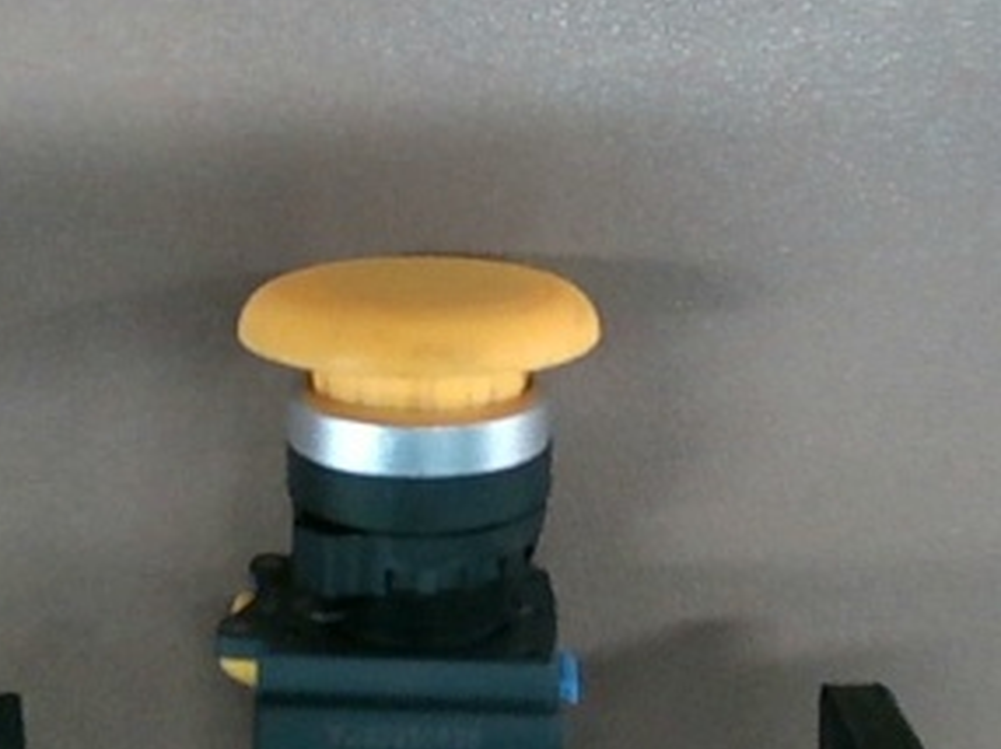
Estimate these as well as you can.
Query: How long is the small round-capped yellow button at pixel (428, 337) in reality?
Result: 3.8 cm
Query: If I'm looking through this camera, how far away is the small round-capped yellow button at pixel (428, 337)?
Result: 14.3 cm
